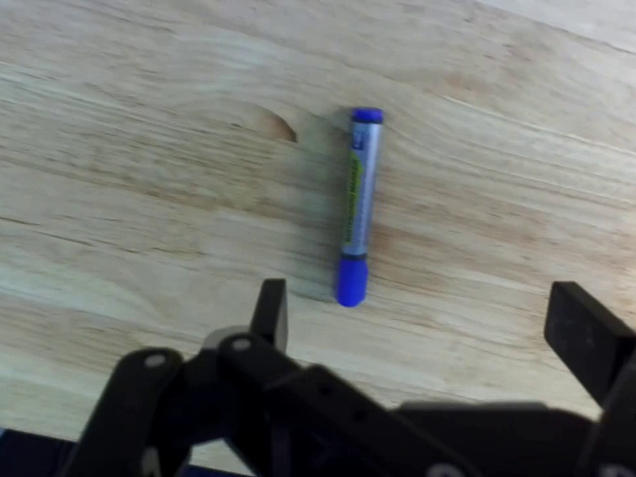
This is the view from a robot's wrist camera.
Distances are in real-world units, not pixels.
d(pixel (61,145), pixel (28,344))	15 centimetres
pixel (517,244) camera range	32 centimetres
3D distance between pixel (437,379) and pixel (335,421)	30 centimetres
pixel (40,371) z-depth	36 centimetres
